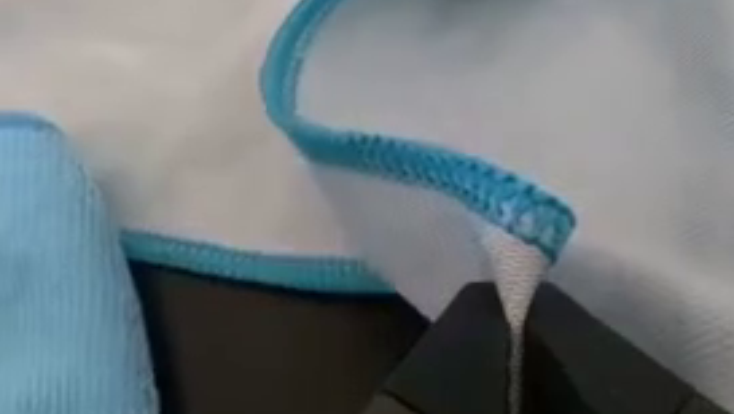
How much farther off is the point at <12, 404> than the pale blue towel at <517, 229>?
approximately 4.9cm
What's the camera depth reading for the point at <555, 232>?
approximately 11.1cm
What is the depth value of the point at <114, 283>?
approximately 17.2cm
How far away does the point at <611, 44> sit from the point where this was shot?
approximately 16.7cm
